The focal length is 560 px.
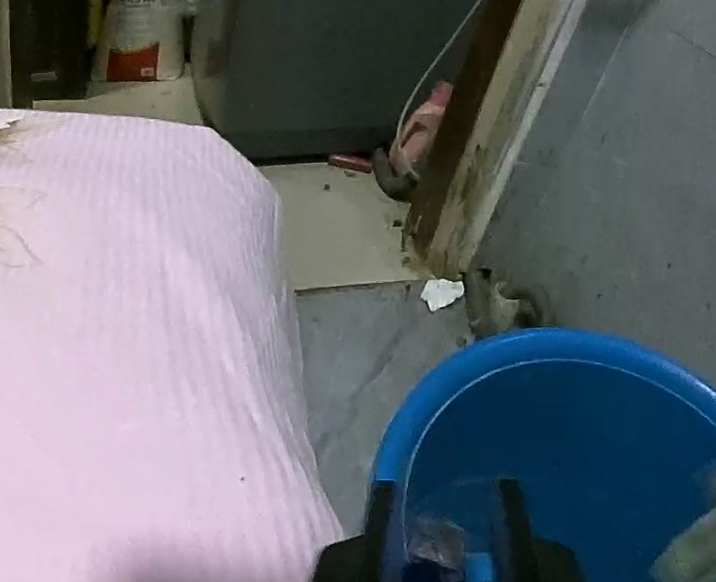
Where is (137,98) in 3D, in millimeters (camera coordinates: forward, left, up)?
(1288, 576, 501)

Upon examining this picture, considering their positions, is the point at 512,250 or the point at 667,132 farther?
the point at 512,250

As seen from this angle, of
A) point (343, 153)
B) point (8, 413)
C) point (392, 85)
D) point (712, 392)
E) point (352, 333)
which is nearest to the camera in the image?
point (8, 413)

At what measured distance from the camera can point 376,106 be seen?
110.6 cm

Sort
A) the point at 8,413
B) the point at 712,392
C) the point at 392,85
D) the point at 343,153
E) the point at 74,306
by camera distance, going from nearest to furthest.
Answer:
1. the point at 8,413
2. the point at 74,306
3. the point at 712,392
4. the point at 392,85
5. the point at 343,153

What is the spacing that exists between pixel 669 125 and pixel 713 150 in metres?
0.079

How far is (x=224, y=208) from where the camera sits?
210mm

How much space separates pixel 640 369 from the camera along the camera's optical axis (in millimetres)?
321

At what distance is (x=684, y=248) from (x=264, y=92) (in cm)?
79.1

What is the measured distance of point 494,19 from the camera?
0.735 metres

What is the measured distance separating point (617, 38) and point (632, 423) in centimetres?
60.1

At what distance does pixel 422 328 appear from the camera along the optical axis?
2.979ft

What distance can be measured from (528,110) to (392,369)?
443mm

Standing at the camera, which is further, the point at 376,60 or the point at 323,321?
the point at 376,60

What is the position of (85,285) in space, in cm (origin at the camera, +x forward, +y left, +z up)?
(14.8, 8.0, 0.4)

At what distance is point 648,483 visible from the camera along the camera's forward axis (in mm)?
335

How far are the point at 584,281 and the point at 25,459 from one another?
0.818 meters

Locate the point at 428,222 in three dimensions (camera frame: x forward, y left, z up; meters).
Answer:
(0.974, -0.123, 0.121)

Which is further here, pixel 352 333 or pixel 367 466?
pixel 352 333

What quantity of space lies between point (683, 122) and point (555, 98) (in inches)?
7.94

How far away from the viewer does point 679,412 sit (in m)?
0.311

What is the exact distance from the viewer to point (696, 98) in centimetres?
57.6

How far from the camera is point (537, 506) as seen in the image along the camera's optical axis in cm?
41.2
